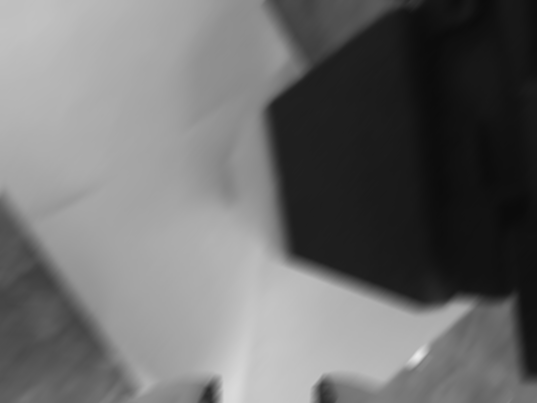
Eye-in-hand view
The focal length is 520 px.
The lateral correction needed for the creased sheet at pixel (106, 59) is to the left.
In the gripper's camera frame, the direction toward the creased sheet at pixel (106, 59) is up.
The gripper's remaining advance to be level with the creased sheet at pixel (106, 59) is 0.079 metres.
